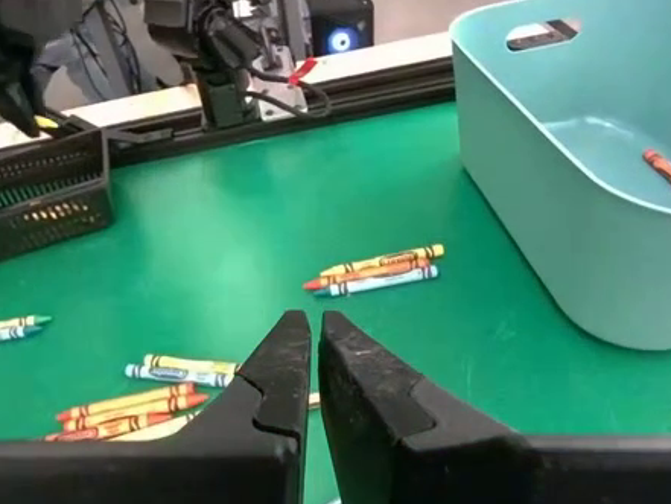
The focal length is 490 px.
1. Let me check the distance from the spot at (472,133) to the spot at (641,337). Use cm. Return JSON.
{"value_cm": 18.3}
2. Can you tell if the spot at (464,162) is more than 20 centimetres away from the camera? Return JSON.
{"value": true}
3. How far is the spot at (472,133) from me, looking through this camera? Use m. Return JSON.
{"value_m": 0.397}
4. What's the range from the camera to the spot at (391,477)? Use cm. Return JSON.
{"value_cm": 6.4}
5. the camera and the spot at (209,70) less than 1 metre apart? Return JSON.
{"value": true}
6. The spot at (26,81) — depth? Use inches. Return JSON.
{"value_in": 14.4}
